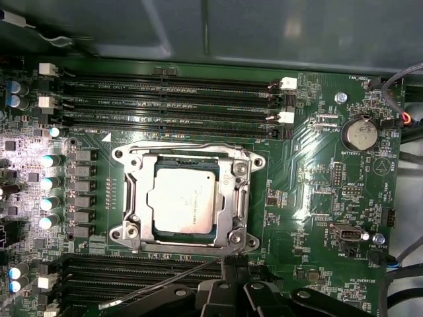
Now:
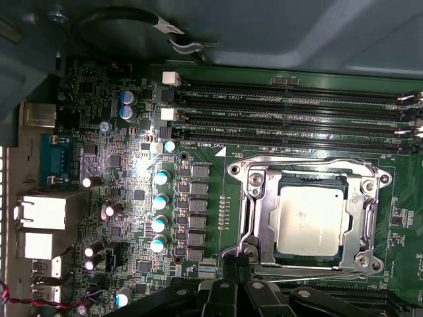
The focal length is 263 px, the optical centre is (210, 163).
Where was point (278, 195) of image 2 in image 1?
[155, 176]
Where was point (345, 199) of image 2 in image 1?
[217, 180]
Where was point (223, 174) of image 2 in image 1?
[108, 157]
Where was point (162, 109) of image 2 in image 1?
[40, 98]
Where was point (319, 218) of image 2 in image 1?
[193, 198]
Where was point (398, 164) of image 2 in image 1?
[272, 149]
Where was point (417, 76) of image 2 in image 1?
[284, 66]
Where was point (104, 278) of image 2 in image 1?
[3, 254]
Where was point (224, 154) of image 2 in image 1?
[109, 140]
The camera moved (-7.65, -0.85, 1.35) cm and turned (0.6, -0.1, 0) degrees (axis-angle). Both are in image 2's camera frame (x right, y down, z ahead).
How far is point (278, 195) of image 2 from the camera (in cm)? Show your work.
In image 1: (155, 176)
Lens distortion: small
With the camera's turn undone = (155, 176) rotated by (-0.6, 0.1, 0) degrees = (155, 179)
Shift in x = 155 - 278 = -123 px
Pixels from centre = 155 - 210 = -55 px
Depth = (focal length * move right - pixels from centre * move ahead) / shift = (263 * (-7.65) - (-55) * 1.35) / (-123) = (-2011.95 - (-74.25)) / (-123) = -1937.7 / (-123) = 15.8 cm
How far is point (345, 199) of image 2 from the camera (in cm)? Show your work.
In image 1: (217, 180)
Lens distortion: small
With the camera's turn undone = (217, 180) rotated by (-0.6, 0.1, 0) degrees = (217, 183)
Shift in x = 217 - 345 = -128 px
Pixels from centre = 217 - 210 = 7 px
Depth = (focal length * move right - pixels from centre * move ahead) / shift = (263 * (-7.65) - 7 * 1.35) / (-128) = (-2011.95 - 9.45) / (-128) = -2021.4 / (-128) = 15.8 cm
